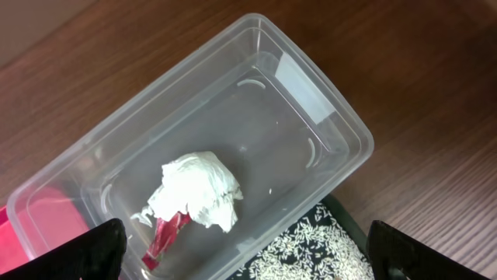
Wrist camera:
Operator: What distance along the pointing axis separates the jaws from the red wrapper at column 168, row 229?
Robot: 0.16 m.
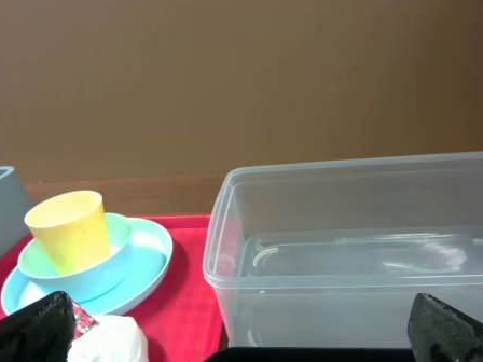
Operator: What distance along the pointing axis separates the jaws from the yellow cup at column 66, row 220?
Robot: 0.23 m.
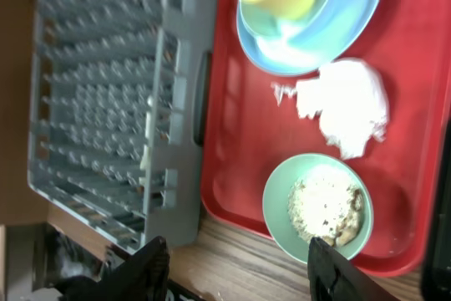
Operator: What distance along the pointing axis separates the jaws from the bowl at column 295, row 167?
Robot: 0.22 m.
